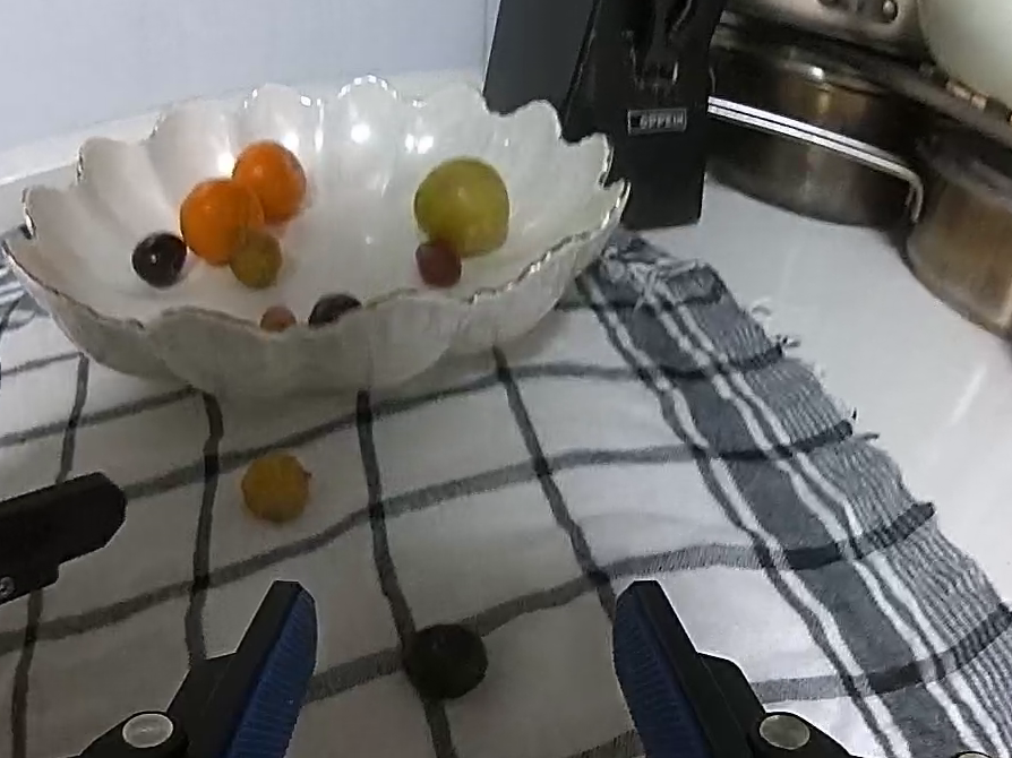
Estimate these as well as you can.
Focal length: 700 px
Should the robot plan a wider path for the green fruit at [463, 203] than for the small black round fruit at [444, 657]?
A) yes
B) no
A)

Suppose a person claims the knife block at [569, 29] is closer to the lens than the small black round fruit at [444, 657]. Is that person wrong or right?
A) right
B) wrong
B)

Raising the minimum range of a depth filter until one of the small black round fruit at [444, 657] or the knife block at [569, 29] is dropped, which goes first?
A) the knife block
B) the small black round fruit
B)

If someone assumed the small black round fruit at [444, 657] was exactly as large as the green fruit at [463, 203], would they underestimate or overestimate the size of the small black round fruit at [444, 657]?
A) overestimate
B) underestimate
A)

